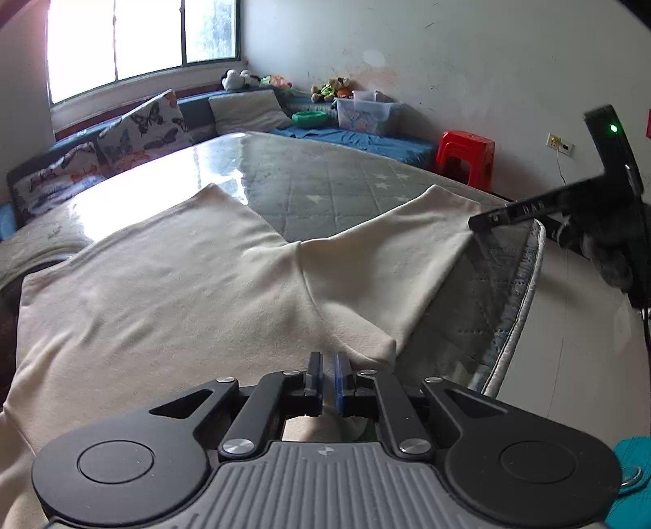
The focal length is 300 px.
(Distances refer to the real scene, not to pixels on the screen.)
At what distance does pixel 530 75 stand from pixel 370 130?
1184 millimetres

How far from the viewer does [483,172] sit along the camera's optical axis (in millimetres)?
1526

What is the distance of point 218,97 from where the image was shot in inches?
72.10

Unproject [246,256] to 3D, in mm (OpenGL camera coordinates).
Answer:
(-67, 25, -241)

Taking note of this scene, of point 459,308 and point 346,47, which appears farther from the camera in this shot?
point 346,47

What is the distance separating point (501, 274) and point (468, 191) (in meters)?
0.20

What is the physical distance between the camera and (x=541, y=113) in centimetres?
126.4

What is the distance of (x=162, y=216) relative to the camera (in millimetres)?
306

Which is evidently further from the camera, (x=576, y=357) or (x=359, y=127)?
(x=359, y=127)

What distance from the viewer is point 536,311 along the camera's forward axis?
3.860 ft

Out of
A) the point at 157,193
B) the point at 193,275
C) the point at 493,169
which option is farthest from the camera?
the point at 493,169

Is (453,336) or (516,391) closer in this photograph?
(453,336)

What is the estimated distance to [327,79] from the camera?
83.52 inches

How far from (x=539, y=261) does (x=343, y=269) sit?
21.7 cm

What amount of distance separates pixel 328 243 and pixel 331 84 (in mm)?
2381

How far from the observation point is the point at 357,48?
1.80m

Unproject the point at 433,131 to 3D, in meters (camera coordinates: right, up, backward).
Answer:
(0.742, 1.097, -1.838)

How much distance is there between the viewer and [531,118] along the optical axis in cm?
133.4

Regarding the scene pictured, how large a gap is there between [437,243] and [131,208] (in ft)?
1.27

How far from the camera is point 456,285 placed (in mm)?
230

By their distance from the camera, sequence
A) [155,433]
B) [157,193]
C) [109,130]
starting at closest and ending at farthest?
[155,433]
[157,193]
[109,130]

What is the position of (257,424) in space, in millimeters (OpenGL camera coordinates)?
(-18, -35, -70)

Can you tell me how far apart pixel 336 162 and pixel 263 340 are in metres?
0.37
